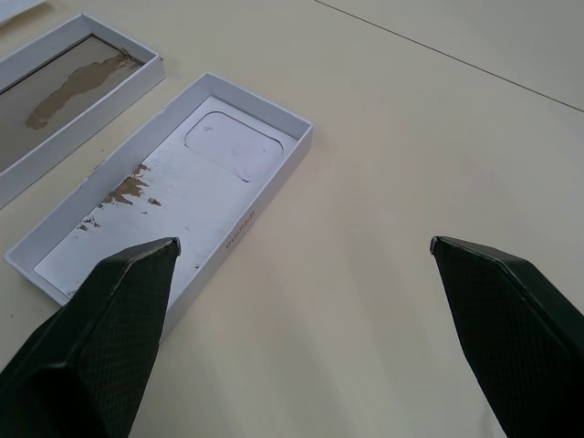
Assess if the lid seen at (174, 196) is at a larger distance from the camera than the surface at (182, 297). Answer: yes
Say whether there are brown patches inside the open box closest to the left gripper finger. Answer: Yes, there are.
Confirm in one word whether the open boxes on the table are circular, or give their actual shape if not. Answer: Rectangular
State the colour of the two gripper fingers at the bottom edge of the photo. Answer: The gripper fingers are black.
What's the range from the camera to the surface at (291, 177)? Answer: 0.267 metres
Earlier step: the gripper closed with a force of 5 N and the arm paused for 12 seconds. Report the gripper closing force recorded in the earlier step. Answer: 5 N
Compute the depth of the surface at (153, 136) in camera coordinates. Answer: 0.258 metres
